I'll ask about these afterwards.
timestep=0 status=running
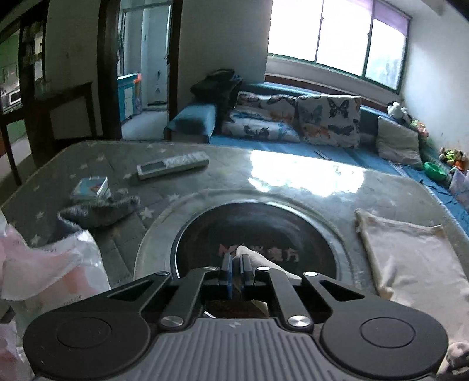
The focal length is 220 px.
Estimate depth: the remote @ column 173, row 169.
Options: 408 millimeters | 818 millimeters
408 millimeters
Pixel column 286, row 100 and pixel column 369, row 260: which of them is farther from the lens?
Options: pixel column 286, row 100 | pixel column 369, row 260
pixel column 286, row 100
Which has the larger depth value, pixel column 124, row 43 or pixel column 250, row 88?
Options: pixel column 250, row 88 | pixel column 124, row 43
pixel column 124, row 43
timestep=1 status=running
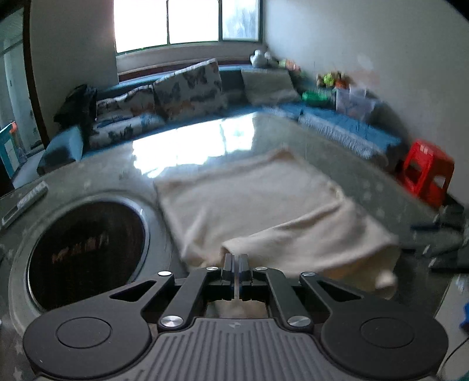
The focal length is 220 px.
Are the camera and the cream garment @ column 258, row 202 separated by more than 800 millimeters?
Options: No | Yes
No
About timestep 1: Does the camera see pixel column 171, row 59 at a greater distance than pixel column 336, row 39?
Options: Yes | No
Yes
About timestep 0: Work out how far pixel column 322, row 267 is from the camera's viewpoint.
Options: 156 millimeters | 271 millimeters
271 millimeters
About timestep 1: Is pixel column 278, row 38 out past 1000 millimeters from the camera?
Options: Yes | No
Yes
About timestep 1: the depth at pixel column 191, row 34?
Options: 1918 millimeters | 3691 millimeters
1918 millimeters
